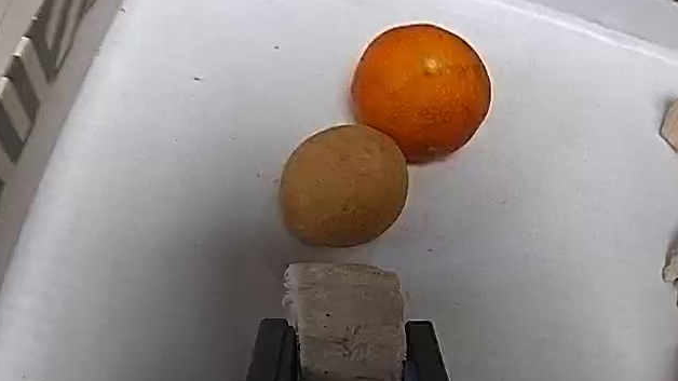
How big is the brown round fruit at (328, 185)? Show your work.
True size ≈ 2.7 cm
Edge pixels: (280, 185), (407, 185)
Apparent size = 407 − 280 = 127 px
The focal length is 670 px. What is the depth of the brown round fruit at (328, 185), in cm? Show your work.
Depth = focal length × true size / apparent size = 670 × 2.7 / 127 = 14.2 cm
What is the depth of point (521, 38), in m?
0.19
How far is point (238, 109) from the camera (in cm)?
16.5
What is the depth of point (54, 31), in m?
0.13
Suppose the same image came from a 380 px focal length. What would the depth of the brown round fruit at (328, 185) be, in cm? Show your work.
Depth = focal length × true size / apparent size = 380 × 2.7 / 127 = 8.1 cm
